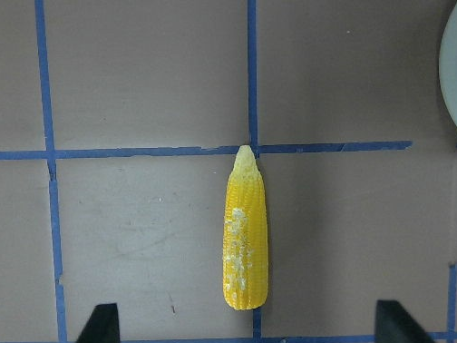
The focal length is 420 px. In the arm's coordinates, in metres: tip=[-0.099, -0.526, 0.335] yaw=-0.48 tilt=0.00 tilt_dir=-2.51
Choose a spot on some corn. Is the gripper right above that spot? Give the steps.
Corn: pixel (246, 252)
Where the gripper would land: (222, 178)
Gap right in the picture ≈ 0.026 m
Gap up in the picture ≈ -0.081 m
Picture right, in the arm's axes = (cos(yaw), sin(yaw)) = (cos(-0.48), sin(-0.48)) = (0.887, -0.462)
Picture up, in the arm's axes = (-sin(yaw), cos(yaw)) = (0.462, 0.887)
Move = gap right * picture right + gap up * picture up = 0.026 * (0.887, -0.462) + (-0.081) * (0.462, 0.887) = (-0.014, -0.084) m
Goal = tip + move = (-0.099, -0.526) + (-0.014, -0.084) = (-0.113, -0.610) m
Distance to move = sqrt((-0.014)^2 + (-0.084)^2) = 0.085 m
Lined up (within 0.02 m)? 0.085 >= 0.02, so no
